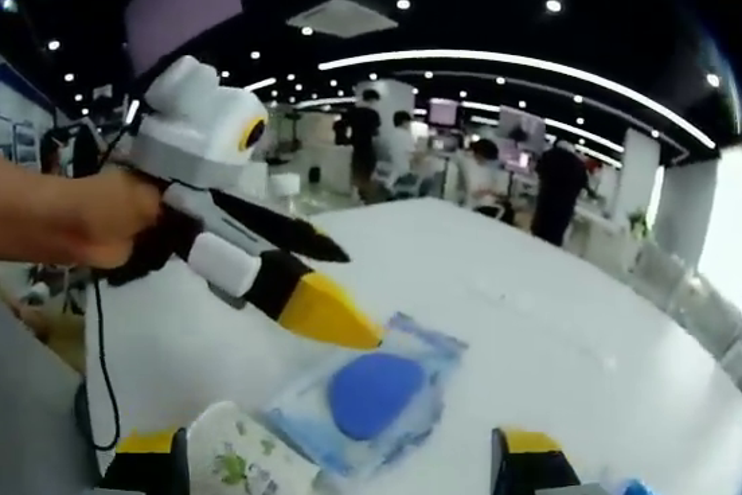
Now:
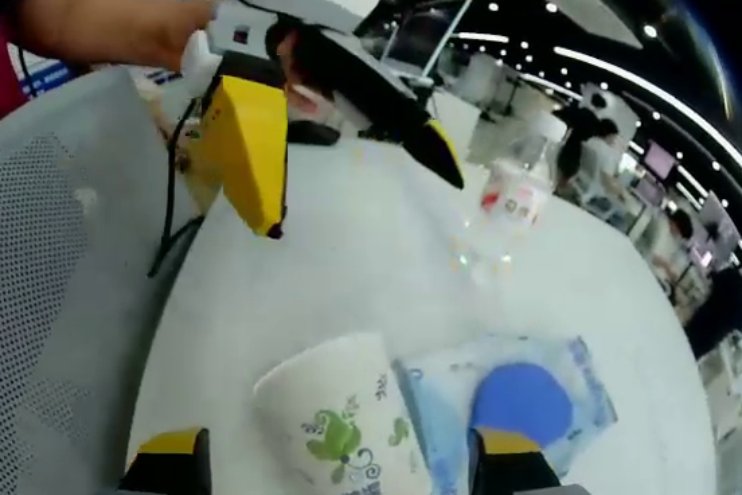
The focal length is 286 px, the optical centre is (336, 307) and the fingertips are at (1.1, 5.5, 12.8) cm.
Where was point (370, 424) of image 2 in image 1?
[246, 451]
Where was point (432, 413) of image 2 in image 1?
[301, 429]
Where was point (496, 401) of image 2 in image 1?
[346, 396]
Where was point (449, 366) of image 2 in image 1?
[297, 393]
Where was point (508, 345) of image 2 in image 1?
[338, 354]
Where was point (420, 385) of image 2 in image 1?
[282, 416]
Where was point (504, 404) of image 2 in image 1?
[354, 394]
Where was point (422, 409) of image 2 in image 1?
[287, 427]
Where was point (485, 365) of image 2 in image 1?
[326, 377]
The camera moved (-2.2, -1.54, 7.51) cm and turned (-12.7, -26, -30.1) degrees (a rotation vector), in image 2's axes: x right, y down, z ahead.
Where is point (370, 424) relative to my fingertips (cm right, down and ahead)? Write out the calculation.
Match in image 1: (246, 451)
Lens distortion: large, but it has little effect on this depth
Corrected for the turn = (246, 451) rotated by (12.7, 26, 30.1) degrees = (339, 349)
Disparity in y = 349 − 424 = -75 px
Pixels from centre = 349 − 307 = 42 px
Depth = (focal length × move down − pixels from centre × move ahead) ÷ disparity = (286 × (-1.54) − 42 × 7.51) ÷ (-75) = (-440.44 − 315.42) ÷ (-75) = -755.86 ÷ (-75) = 10.1 cm
Right of the camera ≈ 1.3 cm
Down from the camera ≈ 4.4 cm
From the fingertips = (right, down, depth) − fingertips = (1.3, 4.4, 10.1) − (1.1, 5.5, 12.8) = (0.2, -1.1, -2.7) cm
Would the fingertips close on that exact spot? maybe
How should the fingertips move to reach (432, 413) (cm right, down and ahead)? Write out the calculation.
Match in image 1: (301, 429)
Lens distortion: too large to triangulate
Depth by eye ≈ 16.4 cm
Right of the camera ≈ 6.0 cm
Down from the camera ≈ 6.7 cm
From the fingertips = (right, down, depth) − fingertips = (6.0, 6.7, 16.4) − (1.1, 5.5, 12.8) = (4.9, 1.2, 3.6) cm
Would the fingertips close on that exact spot? no
